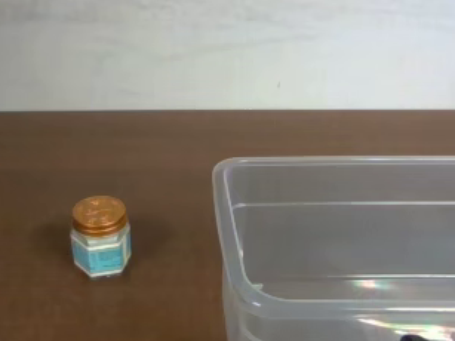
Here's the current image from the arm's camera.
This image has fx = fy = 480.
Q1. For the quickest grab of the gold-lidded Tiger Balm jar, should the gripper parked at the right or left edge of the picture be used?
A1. left

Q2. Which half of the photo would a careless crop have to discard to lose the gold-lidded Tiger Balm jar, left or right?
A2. left

